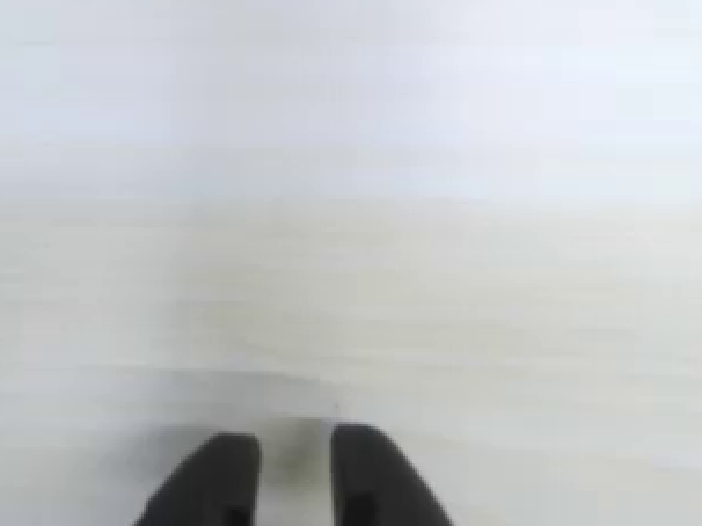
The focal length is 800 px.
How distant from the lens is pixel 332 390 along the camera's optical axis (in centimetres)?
13.8

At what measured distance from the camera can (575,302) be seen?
142 millimetres

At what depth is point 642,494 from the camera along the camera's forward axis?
14.6 centimetres

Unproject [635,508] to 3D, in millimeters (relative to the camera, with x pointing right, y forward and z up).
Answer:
(44, 146, -39)

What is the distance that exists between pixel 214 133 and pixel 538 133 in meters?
0.053

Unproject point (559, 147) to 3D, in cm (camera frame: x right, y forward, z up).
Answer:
(3.3, 14.0, 1.9)

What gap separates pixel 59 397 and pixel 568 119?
97 millimetres

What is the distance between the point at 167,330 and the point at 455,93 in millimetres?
62

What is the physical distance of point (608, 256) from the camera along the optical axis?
0.465ft

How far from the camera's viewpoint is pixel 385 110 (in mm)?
135

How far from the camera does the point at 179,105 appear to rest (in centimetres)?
13.0

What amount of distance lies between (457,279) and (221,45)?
5.5 cm

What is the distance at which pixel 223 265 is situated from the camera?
0.439ft

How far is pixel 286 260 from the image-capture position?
0.135 meters

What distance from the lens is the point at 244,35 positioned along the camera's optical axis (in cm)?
13.1

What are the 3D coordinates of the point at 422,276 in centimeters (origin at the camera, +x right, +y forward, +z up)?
(1.1, 13.8, -0.2)

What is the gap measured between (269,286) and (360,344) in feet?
0.058

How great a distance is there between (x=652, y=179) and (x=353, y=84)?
5.0cm
